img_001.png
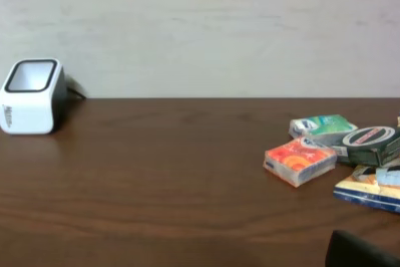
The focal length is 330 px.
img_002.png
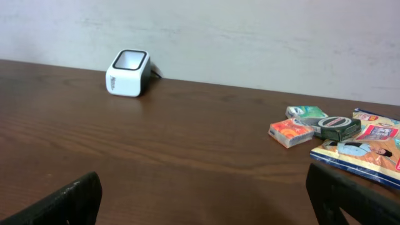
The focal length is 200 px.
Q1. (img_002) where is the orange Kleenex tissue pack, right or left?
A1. right

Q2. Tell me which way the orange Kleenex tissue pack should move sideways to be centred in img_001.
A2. left

